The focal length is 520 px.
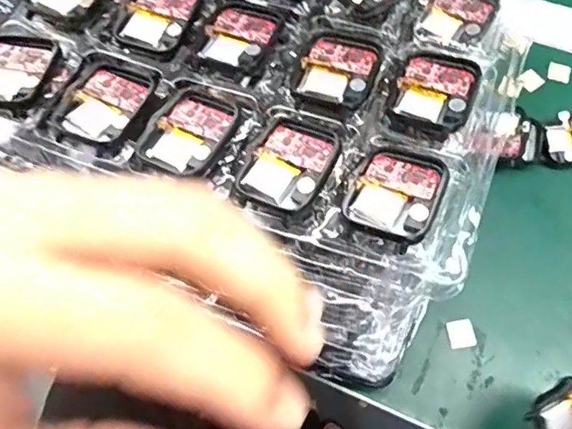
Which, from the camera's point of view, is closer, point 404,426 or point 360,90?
point 360,90

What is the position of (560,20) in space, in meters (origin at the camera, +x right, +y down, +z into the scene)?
(0.222, -0.156, 0.395)

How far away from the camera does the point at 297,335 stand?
0.137m

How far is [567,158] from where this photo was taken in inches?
13.64

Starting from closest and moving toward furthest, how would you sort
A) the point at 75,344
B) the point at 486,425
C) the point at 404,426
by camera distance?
the point at 75,344 → the point at 486,425 → the point at 404,426

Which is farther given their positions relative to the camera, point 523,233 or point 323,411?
point 323,411

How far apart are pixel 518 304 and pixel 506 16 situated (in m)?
0.229

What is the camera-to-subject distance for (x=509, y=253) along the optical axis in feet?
1.104

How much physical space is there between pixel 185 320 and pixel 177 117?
154 mm

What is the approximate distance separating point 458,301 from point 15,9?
30.3 centimetres

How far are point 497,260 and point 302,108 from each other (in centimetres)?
18.1

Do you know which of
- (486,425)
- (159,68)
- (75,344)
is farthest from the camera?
(486,425)

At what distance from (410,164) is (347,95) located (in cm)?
4.4

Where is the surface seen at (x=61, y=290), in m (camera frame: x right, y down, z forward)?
(-0.042, 0.014, 0.106)

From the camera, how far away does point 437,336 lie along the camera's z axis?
1.062 ft

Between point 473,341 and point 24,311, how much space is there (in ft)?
0.914

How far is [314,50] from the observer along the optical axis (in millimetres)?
248

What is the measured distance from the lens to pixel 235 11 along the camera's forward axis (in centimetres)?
26.7

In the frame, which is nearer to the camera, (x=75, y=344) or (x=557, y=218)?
(x=75, y=344)

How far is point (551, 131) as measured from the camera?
13.98 inches

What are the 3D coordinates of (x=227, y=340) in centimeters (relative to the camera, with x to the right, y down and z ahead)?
(-1.2, 2.7, 11.7)

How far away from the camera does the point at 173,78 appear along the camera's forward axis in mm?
256

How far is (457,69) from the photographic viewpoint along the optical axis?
0.239 metres
